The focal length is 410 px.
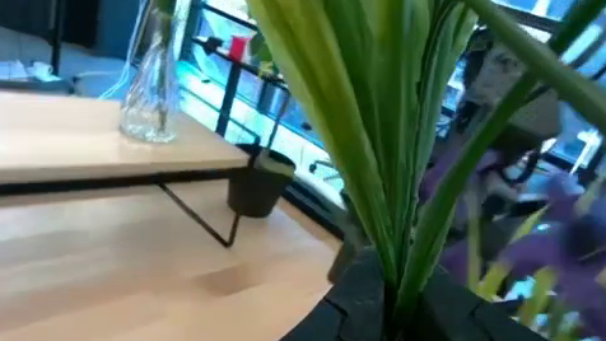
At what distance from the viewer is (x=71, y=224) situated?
574mm

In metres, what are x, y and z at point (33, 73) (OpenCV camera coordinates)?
(-2.100, -0.758, 3.437)

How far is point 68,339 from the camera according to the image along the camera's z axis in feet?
1.339

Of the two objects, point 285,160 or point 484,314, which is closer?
point 484,314

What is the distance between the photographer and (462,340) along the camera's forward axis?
5.7 cm

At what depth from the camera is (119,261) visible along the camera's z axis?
0.534m

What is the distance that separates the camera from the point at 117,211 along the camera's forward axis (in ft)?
2.085

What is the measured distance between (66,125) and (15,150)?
0.311ft

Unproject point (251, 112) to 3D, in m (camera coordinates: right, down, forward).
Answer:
(-0.401, -0.458, 3.365)

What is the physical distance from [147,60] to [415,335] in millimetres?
504

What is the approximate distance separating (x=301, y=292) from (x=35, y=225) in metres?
0.356

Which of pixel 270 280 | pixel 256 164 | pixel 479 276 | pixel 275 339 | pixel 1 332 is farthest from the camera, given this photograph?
pixel 256 164

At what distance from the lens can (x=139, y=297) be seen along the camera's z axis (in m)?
0.488

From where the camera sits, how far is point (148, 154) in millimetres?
489

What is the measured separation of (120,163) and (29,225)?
19.9cm

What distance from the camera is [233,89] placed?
11.069 ft

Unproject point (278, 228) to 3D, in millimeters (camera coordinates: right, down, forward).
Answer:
(-43, 105, 747)

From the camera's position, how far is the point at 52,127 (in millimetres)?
475

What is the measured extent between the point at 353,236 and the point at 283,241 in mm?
322

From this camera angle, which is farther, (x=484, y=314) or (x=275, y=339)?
(x=275, y=339)

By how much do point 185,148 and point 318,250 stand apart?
30.2 cm

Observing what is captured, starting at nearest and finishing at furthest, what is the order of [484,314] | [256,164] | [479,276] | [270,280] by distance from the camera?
1. [484,314]
2. [479,276]
3. [270,280]
4. [256,164]

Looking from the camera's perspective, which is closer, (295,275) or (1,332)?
(1,332)
